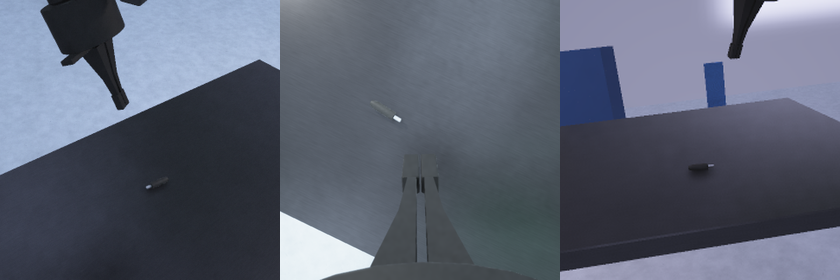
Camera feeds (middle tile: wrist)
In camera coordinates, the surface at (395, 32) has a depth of 34.3 cm.
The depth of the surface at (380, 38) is 34.4 cm.
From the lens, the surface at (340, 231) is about 34.8 cm away.
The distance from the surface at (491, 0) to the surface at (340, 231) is 36.7 cm.
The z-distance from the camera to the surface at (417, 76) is 34.2 cm.
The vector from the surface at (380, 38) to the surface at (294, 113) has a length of 15.5 cm.
